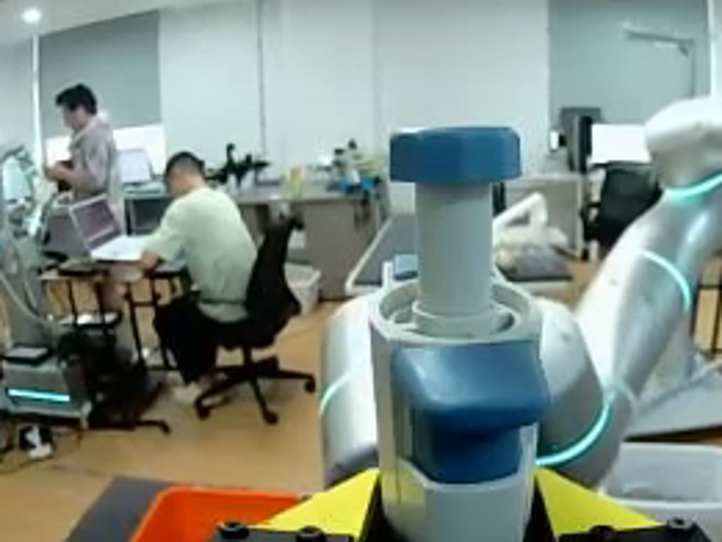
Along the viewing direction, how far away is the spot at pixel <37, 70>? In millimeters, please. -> 5595
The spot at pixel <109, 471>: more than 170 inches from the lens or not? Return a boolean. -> false
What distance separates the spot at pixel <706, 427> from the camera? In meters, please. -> 2.087
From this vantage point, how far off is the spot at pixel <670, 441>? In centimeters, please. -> 205.7
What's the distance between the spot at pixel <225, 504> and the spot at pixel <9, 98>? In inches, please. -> 249.7
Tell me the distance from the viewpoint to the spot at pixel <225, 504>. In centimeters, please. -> 66.4
